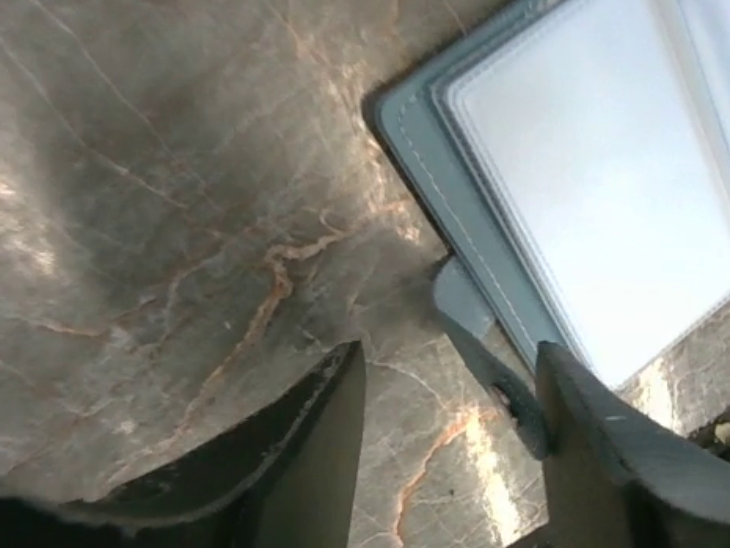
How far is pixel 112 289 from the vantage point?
13.8 cm

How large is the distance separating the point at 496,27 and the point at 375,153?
0.036 meters

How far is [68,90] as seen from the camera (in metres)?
0.125

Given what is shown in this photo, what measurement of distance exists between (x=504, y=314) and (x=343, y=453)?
55 millimetres

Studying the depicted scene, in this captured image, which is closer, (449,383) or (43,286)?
(43,286)

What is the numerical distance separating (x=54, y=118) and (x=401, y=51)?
2.58 inches

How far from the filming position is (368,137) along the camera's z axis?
144 millimetres

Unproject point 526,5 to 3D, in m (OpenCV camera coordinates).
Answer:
(0.034, -0.057, 0.140)

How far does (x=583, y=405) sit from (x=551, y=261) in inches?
2.38

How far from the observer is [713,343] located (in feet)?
0.649

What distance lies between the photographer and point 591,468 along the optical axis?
9.1cm

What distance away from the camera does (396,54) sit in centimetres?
14.0

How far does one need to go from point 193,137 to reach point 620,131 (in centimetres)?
9.3

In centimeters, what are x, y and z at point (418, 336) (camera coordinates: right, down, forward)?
(1.3, 1.5, 16.3)

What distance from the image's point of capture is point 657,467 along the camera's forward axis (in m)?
0.078

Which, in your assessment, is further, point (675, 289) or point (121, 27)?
point (675, 289)

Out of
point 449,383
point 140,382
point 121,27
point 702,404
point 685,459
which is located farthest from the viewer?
point 702,404

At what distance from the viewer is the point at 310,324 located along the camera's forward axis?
154 millimetres

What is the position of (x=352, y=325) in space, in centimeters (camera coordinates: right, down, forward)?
(-0.2, 1.2, 15.7)

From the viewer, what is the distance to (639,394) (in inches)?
7.65

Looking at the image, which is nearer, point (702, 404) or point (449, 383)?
point (449, 383)

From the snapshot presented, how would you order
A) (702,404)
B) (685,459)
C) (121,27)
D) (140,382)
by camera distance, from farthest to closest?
(702,404), (140,382), (121,27), (685,459)

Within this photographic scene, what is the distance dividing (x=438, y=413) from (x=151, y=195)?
86 millimetres
